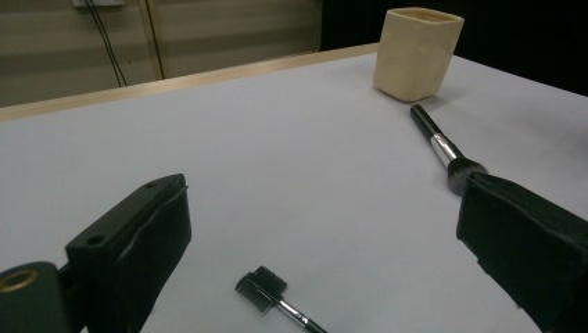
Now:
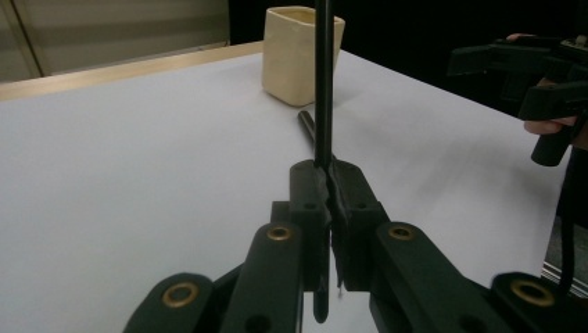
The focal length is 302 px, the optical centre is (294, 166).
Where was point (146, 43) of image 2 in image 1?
[245, 52]
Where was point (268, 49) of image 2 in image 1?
[384, 48]
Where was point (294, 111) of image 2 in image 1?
[406, 106]
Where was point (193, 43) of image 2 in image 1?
[285, 52]
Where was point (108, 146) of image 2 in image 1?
[251, 127]
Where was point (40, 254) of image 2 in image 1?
[218, 200]
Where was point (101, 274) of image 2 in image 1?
[264, 219]
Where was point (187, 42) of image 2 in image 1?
[280, 51]
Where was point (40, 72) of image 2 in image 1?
[163, 77]
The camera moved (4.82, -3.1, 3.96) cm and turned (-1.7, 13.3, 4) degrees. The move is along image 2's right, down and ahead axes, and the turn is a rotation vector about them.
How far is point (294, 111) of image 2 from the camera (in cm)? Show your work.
Same point in image 1: (406, 106)
Lens distortion: small
Corrected for the turn = (406, 106) rotated by (1.7, -13.3, -4) degrees = (327, 95)
Shift in x = 327 - 294 = 33 px
Pixels from centre = 327 - 294 = 33 px
Depth = (focal length * move right - pixels from centre * move ahead) / shift = (302 * 4.82 - 33 * 3.96) / 33 = (1455.64 - 130.68) / 33 = 1324.96 / 33 = 40.2 cm
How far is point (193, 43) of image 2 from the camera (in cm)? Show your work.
Same point in image 1: (285, 52)
Lens distortion: small
Corrected for the turn = (285, 52) rotated by (1.7, -13.3, -4) degrees = (204, 40)
Shift in x = 204 - 193 = 11 px
Pixels from centre = 204 - 294 = -90 px
Depth = (focal length * move right - pixels from centre * move ahead) / shift = (302 * 4.82 - (-90) * 3.96) / 11 = (1455.64 - (-356.4)) / 11 = 1812.04 / 11 = 164.7 cm
